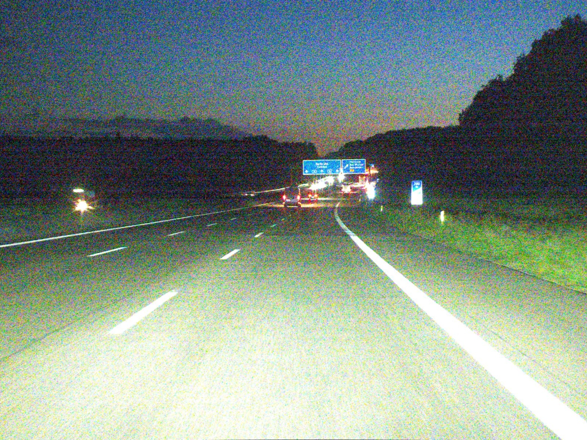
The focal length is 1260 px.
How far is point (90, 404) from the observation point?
373 inches

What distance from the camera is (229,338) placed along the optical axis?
14154mm

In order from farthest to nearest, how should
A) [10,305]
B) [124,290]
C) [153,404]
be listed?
1. [124,290]
2. [10,305]
3. [153,404]

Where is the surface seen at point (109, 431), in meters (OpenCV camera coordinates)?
(-1.22, 1.39, 8.34)

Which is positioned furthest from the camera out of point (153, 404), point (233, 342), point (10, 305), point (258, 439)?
point (10, 305)

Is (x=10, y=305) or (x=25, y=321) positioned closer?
(x=25, y=321)

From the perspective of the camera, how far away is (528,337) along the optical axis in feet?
47.6

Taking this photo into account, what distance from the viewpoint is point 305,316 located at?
16.7 metres

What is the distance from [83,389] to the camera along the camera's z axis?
10.2 m

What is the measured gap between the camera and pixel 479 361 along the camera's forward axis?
1229 centimetres

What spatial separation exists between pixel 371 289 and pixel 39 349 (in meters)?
10.2

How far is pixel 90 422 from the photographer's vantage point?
8.72 metres

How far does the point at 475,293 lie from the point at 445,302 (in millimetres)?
2205

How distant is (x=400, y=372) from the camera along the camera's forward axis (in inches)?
449

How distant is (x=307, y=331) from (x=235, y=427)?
6.33 m

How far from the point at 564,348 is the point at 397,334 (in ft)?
6.74

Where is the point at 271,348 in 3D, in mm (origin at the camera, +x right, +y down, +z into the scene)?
(-232, 1353, 13291)

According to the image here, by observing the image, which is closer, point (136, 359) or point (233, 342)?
point (136, 359)

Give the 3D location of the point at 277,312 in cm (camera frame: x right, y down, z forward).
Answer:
(-21, 127, 1740)

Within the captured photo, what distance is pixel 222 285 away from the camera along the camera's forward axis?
2280 centimetres

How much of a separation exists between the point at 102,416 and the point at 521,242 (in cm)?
2642

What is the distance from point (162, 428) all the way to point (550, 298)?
42.1ft

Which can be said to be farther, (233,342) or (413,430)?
(233,342)
